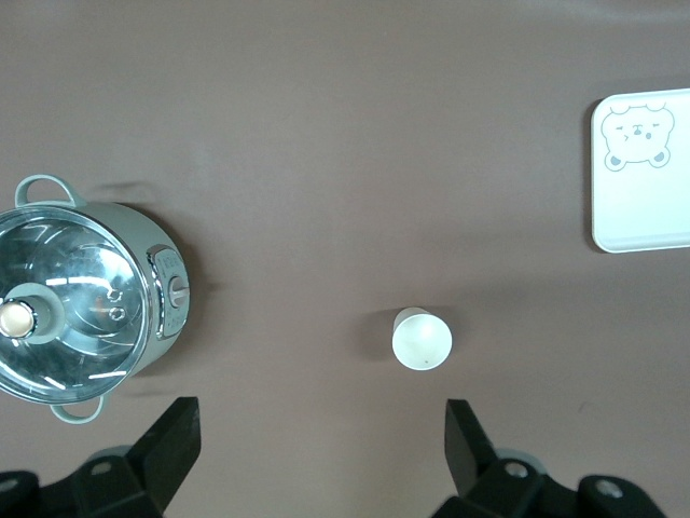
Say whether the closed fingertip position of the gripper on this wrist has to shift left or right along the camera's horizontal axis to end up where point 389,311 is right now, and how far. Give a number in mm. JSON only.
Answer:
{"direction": "right", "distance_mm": 72}

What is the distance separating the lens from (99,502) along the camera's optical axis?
89mm

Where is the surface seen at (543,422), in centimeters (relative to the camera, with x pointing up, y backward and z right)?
(-24.8, -64.9, 30.6)

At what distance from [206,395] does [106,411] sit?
0.17 m

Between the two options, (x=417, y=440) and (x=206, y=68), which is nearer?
(x=206, y=68)

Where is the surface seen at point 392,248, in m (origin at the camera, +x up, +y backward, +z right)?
(0.022, -0.616, 0.065)

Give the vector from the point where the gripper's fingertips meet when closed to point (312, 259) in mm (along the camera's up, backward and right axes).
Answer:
(68, -455, -43)

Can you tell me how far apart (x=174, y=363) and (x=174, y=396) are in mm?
55

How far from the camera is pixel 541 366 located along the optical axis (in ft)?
2.09

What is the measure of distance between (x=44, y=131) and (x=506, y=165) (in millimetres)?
667

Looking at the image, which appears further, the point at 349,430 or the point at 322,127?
the point at 349,430

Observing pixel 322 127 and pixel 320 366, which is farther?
pixel 320 366

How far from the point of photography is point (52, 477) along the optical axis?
2.195ft

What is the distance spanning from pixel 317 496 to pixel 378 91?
0.63m

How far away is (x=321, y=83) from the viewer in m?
0.59

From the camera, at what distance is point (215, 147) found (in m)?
0.60

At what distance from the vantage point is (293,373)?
0.64 metres

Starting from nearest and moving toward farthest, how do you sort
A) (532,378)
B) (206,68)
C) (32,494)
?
(32,494) → (206,68) → (532,378)

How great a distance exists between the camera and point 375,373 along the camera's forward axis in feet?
2.10

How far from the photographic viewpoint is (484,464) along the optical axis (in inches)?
4.49

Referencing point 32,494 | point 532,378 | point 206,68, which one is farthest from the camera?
point 532,378

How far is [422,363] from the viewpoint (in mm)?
550

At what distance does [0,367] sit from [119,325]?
13.6cm

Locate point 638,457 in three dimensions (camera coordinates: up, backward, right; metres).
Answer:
(-0.306, -0.656, 0.460)

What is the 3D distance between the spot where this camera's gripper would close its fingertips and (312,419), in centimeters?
52.2

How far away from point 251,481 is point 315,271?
1.175ft

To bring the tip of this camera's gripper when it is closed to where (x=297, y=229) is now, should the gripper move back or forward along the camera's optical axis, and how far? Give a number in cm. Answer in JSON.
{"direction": "forward", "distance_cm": 44.9}
